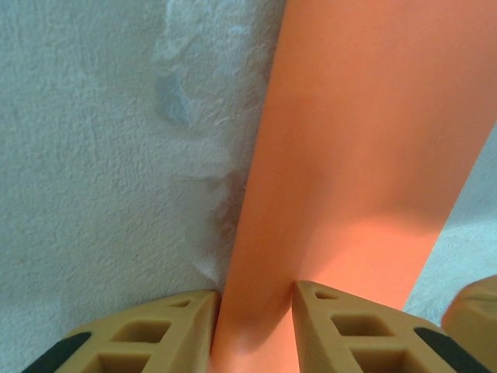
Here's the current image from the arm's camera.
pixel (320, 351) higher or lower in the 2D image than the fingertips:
lower
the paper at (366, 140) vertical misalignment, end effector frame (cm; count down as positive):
-4.7
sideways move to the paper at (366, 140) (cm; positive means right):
3.2
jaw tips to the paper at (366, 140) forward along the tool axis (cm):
1.0
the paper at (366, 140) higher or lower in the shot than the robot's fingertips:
higher
